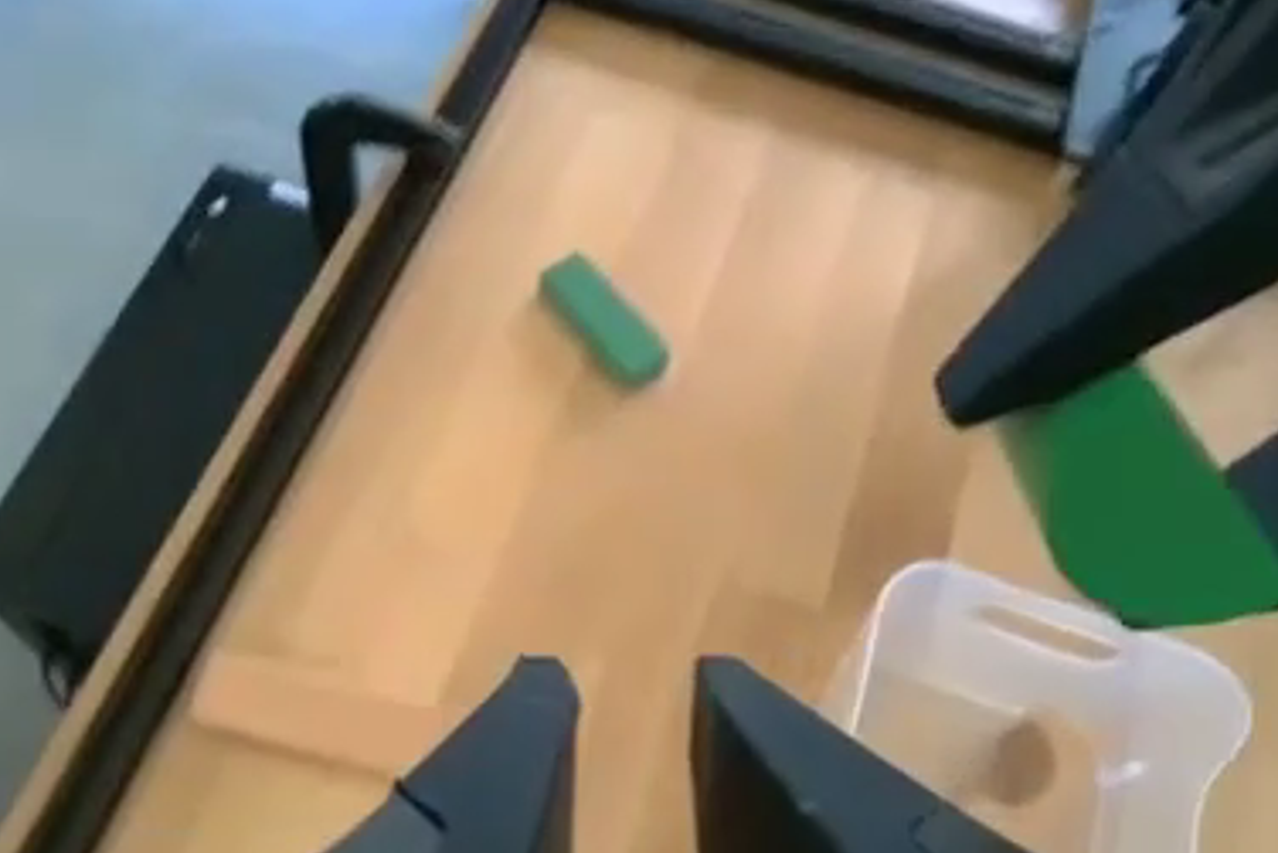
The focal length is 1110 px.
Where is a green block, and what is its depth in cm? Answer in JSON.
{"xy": [1170, 555], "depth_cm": 14.2}
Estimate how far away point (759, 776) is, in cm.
7.9
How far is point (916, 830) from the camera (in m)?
0.069
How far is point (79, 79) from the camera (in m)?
1.725
